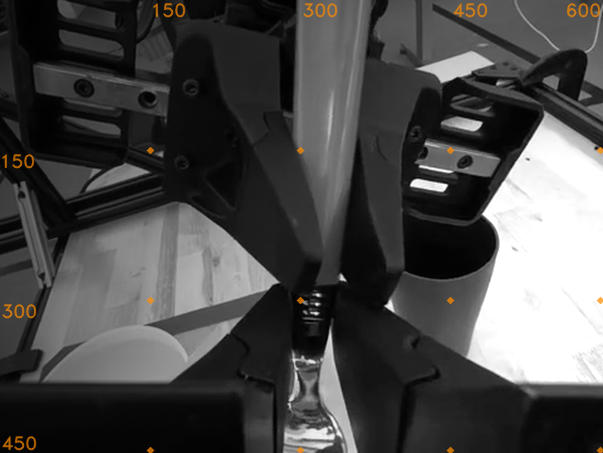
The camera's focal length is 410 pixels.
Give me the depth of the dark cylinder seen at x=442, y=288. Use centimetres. About 27.2 cm.
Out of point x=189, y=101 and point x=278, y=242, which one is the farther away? Point x=189, y=101.
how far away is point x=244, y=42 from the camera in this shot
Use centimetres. About 11.6 cm.
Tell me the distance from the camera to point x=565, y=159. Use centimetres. About 51.2 cm.
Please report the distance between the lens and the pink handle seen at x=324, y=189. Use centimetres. About 9.6 cm.
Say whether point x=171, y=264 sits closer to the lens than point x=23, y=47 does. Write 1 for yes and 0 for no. 0
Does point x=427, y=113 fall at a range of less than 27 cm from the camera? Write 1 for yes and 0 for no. 1
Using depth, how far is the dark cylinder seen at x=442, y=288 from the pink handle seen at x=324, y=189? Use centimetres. About 20.1 cm.
